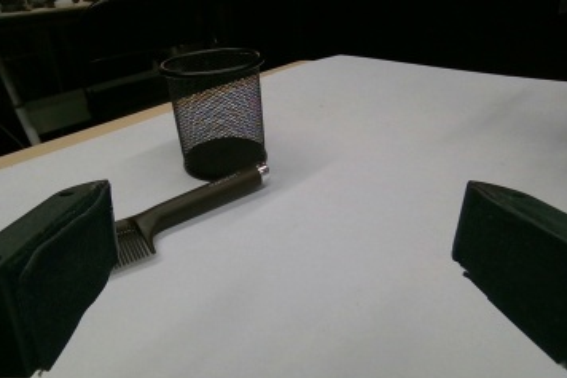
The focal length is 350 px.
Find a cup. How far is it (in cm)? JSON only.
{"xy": [211, 75], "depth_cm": 26.1}
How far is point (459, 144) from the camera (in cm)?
34.7
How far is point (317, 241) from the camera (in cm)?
24.1
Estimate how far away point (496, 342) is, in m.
0.171
